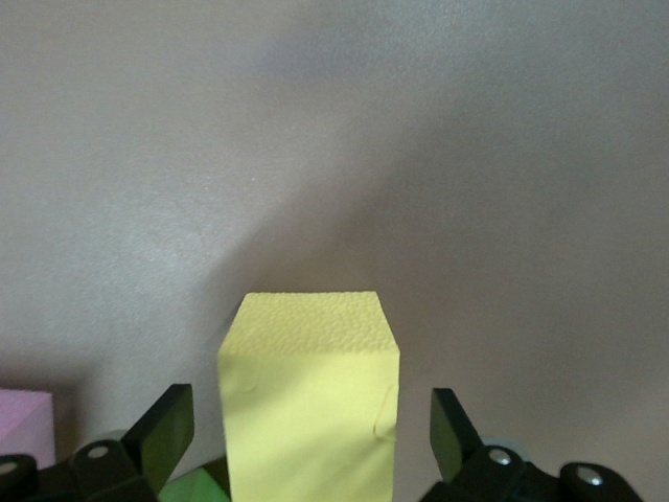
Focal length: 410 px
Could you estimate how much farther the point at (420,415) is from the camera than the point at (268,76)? 46 millimetres
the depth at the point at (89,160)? 170 millimetres
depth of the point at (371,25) 165 millimetres
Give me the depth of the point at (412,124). 176 millimetres
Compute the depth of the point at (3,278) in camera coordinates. 180 millimetres
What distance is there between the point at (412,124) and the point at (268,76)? 64 millimetres
